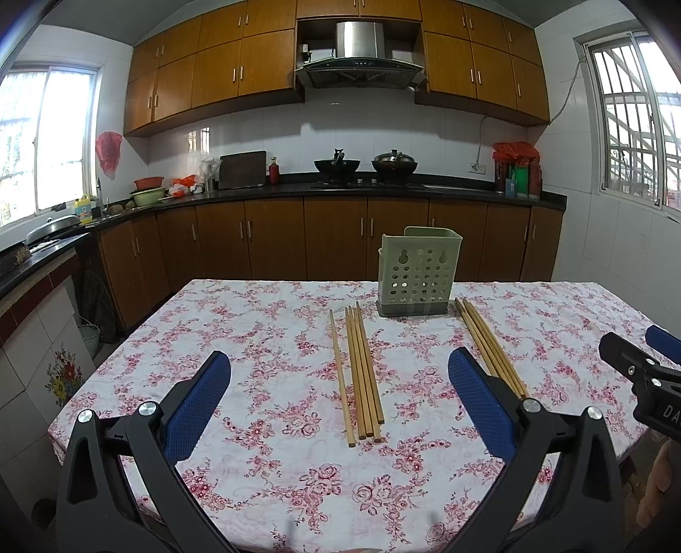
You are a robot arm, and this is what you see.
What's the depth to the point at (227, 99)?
about 1.453 meters

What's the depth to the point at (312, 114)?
about 1.828 meters

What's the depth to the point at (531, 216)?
about 1.479 meters

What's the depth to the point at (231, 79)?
about 1.382 meters

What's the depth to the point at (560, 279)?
about 1.531 meters

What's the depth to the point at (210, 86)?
about 1.399 meters

